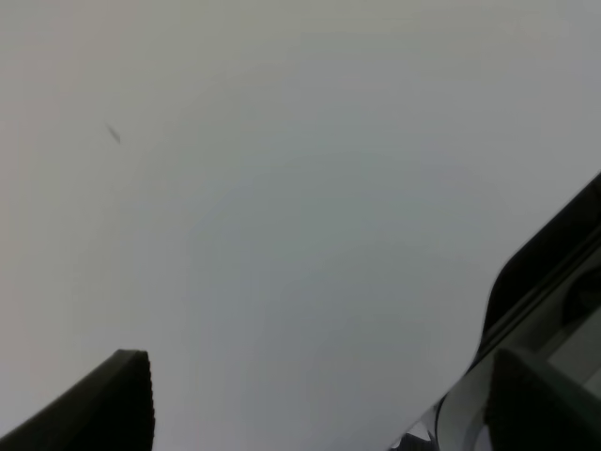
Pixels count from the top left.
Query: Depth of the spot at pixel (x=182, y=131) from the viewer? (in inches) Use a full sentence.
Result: The spot at pixel (x=182, y=131) is at a depth of 12 inches.
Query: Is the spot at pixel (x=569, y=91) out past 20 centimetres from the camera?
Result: Yes
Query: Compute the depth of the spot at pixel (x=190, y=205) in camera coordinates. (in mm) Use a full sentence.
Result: The range from the camera to the spot at pixel (x=190, y=205) is 301 millimetres.
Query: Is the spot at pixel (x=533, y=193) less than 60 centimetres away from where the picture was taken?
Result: Yes
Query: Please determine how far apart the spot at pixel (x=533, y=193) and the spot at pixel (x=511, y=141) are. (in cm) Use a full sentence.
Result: The spot at pixel (x=511, y=141) lies at a distance from the spot at pixel (x=533, y=193) of about 3 centimetres.
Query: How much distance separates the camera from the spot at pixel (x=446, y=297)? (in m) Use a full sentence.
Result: Measured from the camera, the spot at pixel (x=446, y=297) is 0.28 metres away.
